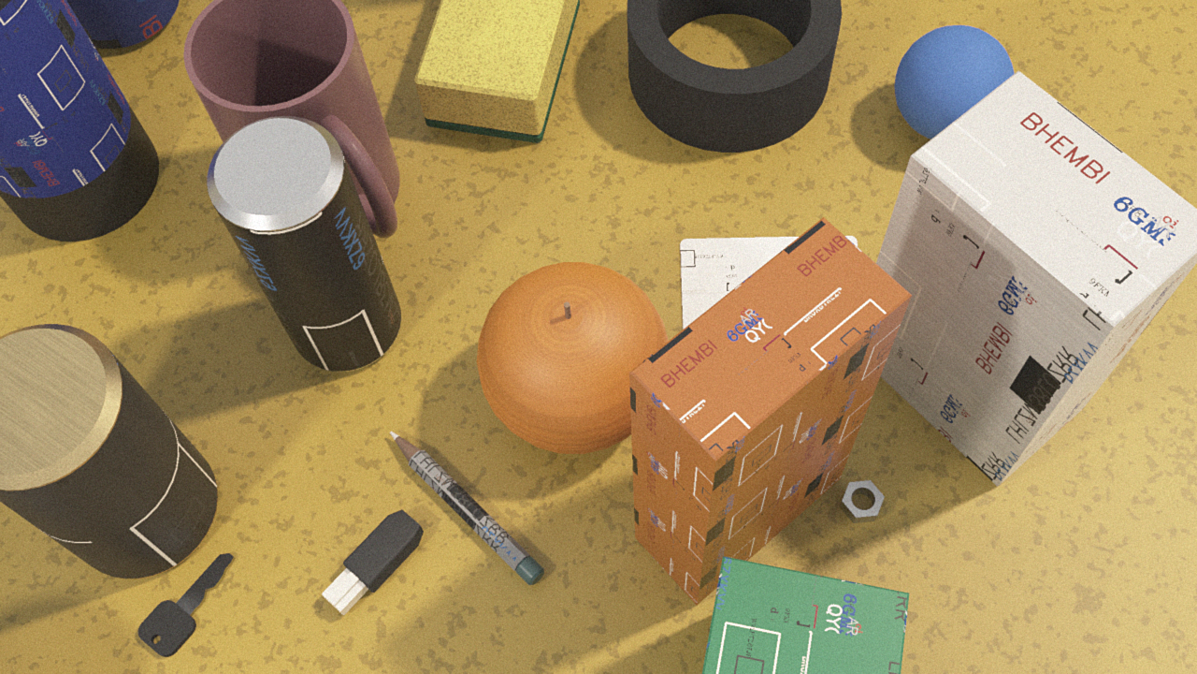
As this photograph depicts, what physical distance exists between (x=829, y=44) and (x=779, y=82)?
0.034 m

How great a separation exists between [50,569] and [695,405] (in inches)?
12.86

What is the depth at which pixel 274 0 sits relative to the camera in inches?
22.11

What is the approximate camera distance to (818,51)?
602mm

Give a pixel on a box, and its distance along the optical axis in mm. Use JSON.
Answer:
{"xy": [1024, 271], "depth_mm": 433}

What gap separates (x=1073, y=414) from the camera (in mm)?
548

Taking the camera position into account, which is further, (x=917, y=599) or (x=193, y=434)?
(x=193, y=434)

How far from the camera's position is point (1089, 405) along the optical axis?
56.6 centimetres

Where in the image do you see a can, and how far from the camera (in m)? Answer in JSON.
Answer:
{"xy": [97, 456], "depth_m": 0.448}

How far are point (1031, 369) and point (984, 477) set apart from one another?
99mm

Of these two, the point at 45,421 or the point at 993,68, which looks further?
the point at 993,68

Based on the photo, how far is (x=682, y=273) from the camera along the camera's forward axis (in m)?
0.604

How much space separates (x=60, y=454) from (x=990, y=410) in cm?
35.9

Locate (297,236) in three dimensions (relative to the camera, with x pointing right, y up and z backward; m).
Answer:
(-0.115, 0.038, -0.478)

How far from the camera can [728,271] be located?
60.3 centimetres

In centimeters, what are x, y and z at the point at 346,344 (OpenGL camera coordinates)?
(-11.3, -0.3, -55.9)

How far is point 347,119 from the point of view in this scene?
21.67 inches

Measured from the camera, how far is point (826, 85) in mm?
635
